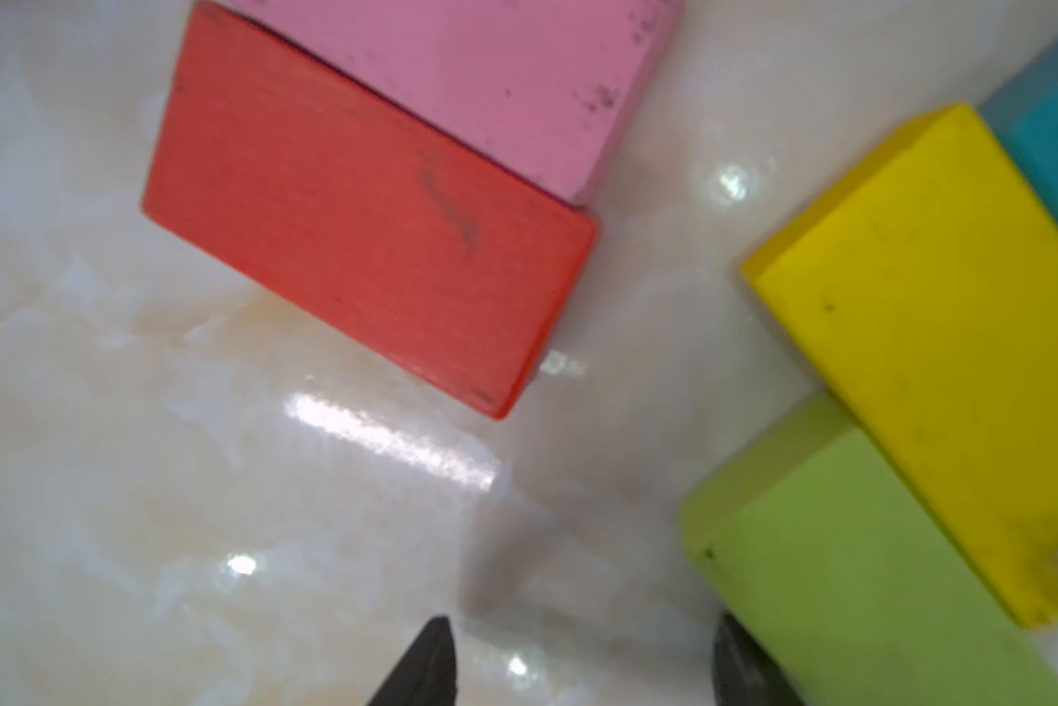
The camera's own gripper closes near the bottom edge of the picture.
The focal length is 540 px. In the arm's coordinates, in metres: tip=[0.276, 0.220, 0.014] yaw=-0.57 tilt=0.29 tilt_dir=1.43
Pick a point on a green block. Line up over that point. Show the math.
Green block: pixel (813, 539)
Spot straight below the gripper: (590, 631)
Error right in the image ≈ 0.033 m
Error up in the image ≈ 0.030 m
Image right, in the arm's axes = (cos(yaw), sin(yaw)) = (cos(-0.57), sin(-0.57)) = (0.842, -0.540)
Image up, in the arm's axes = (-sin(yaw), cos(yaw)) = (0.540, 0.842)
Move = error right · image right + error up · image up = 0.033 · (0.842, -0.540) + 0.030 · (0.540, 0.842) = (0.044, 0.007) m
New position = tip + move = (0.276, 0.220) + (0.044, 0.007) = (0.320, 0.227) m
Length of the move = √(0.044² + 0.007²) = 0.045 m
Lined up before the move (within 0.02 m)? 0.045 ≥ 0.02, so no
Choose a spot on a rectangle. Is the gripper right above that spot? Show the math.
Rectangle: pixel (302, 179)
Spot straight below the gripper: (590, 631)
Error right in the image ≈ -0.037 m
Error up in the image ≈ 0.075 m
Image right, in the arm's axes = (cos(yaw), sin(yaw)) = (cos(-0.57), sin(-0.57)) = (0.842, -0.540)
Image up, in the arm's axes = (-sin(yaw), cos(yaw)) = (0.540, 0.842)
Move = error right · image right + error up · image up = -0.037 · (0.842, -0.540) + 0.075 · (0.540, 0.842) = (0.009, 0.083) m
New position = tip + move = (0.276, 0.220) + (0.009, 0.083) = (0.285, 0.303) m
Length of the move = √(0.009² + 0.083²) = 0.083 m
Lined up (within 0.02 m)? 0.083 ≥ 0.02, so no
